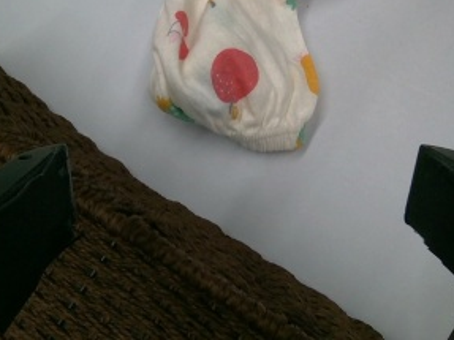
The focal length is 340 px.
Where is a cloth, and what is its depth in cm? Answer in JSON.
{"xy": [234, 75], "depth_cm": 19.9}
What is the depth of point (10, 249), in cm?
6.6
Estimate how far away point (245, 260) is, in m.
0.19
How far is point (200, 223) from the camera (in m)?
0.21
